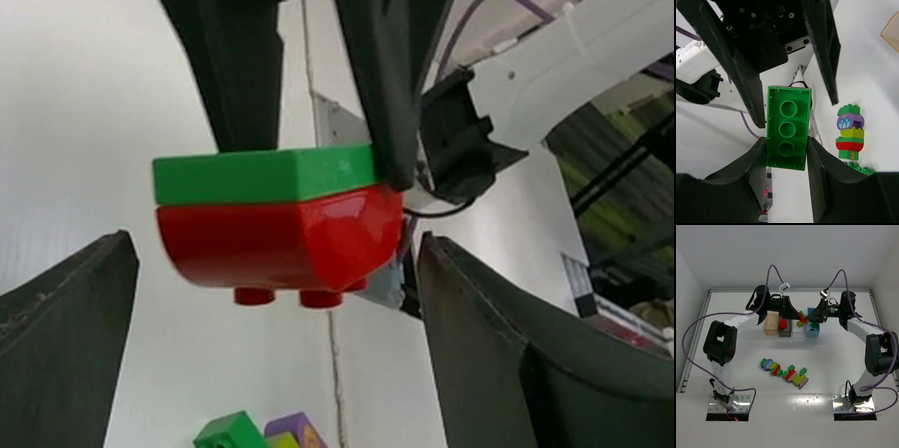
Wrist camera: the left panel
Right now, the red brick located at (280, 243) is 2.6 cm from the gripper tips.
